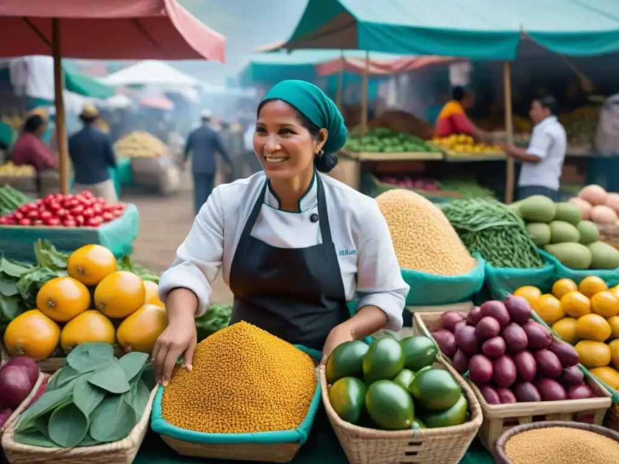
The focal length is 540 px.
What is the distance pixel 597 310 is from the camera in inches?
84.4

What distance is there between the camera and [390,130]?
6.45 m

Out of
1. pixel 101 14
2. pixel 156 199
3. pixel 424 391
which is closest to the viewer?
pixel 424 391

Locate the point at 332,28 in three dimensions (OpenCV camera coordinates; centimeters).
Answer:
(23, -204, 538)

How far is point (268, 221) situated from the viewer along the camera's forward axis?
175cm

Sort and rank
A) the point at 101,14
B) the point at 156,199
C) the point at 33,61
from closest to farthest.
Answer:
1. the point at 101,14
2. the point at 33,61
3. the point at 156,199

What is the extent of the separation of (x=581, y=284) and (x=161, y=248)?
546 cm

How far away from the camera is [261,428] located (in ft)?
4.27

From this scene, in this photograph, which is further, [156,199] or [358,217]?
[156,199]

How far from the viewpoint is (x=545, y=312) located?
7.39 feet

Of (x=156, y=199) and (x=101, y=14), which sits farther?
(x=156, y=199)

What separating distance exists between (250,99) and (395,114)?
63.9 ft

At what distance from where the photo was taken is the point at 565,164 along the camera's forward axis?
7.44m

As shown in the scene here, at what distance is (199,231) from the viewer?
1.76 metres

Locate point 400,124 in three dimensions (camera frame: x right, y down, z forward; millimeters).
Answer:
(1162, -1370, 6836)

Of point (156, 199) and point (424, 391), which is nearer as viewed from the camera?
point (424, 391)

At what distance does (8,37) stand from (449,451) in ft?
16.3

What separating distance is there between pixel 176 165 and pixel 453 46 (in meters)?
11.2

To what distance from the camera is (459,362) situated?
1.69 metres

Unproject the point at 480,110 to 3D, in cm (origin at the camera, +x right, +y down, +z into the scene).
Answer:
(317, -226, 991)

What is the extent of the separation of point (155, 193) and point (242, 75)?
522 cm

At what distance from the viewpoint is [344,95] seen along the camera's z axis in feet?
52.5

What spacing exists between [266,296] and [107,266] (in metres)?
0.64
